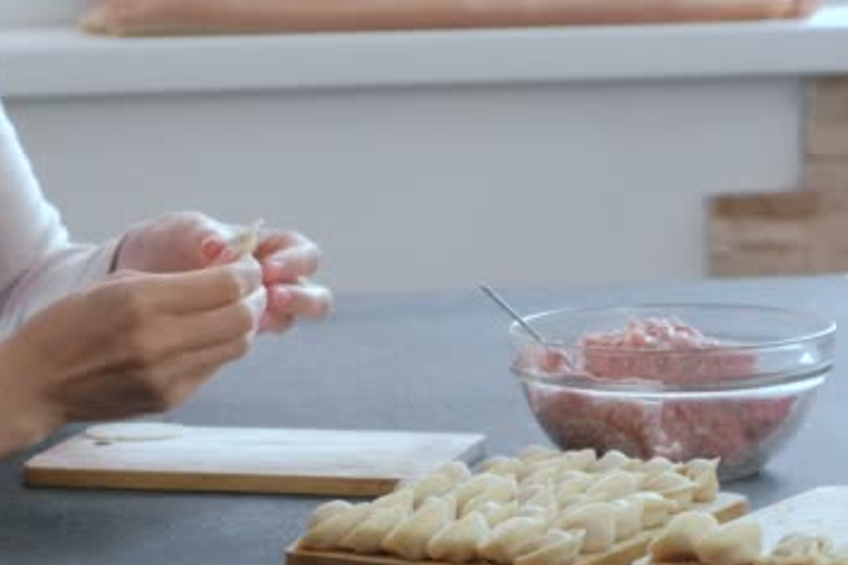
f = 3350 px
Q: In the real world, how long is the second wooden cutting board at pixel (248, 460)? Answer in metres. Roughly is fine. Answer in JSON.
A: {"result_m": 0.3}
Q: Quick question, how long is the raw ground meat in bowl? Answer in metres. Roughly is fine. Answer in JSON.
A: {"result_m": 0.2}
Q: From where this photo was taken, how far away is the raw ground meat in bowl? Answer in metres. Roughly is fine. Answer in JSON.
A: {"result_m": 2.2}
